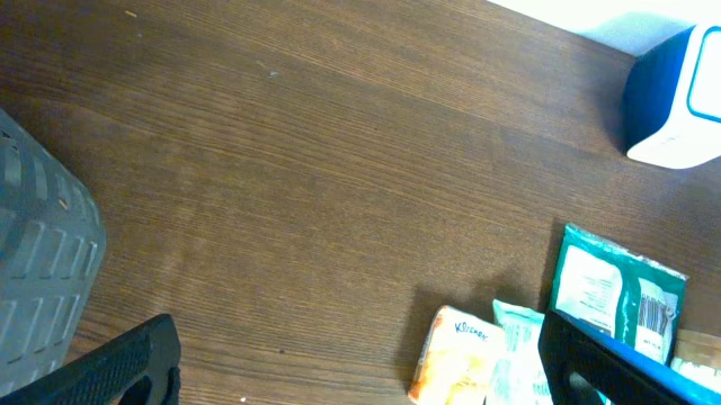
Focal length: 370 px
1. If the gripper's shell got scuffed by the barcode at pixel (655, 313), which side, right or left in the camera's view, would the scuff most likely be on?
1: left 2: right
2: right
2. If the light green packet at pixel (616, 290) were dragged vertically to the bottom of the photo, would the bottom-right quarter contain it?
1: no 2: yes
2: yes
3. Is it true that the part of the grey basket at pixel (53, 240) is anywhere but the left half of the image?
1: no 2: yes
1: no
